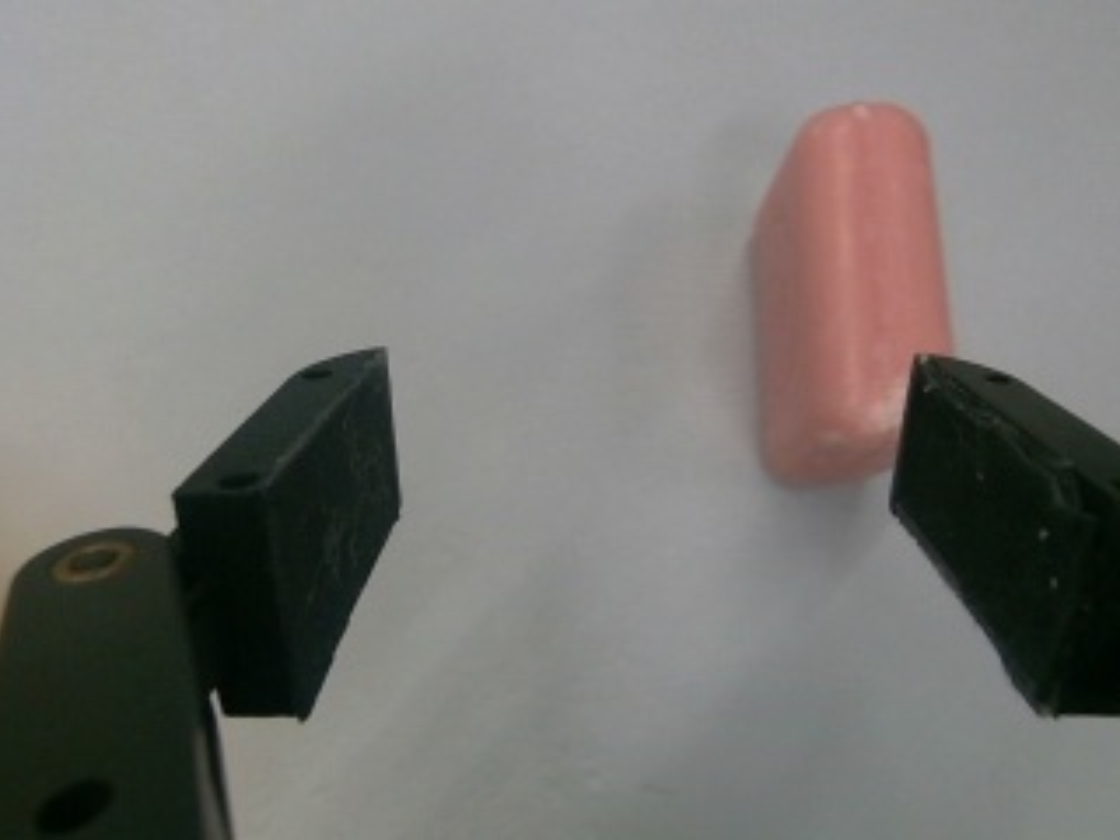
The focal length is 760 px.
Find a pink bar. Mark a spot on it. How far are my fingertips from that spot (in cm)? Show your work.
Where the fingertips would meet: pixel (632, 387), depth ~ 10.8 cm
Pink bar: pixel (848, 257), depth ~ 15.6 cm
Ahead = object depth - fingertip depth = 15.6 - 10.8 = 4.8 cm
Right of the fingertips ~ 4.7 cm
Down from the fingertips ~ -2.9 cm
Total distance = sqrt(ahead**2 + right**2 + down**2) = sqrt(4.8**2 + 4.7**2 + (-2.9)**2) = 7.3 cm
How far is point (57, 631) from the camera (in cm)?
6.2
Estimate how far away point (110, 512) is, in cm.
19.0
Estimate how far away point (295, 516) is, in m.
0.078
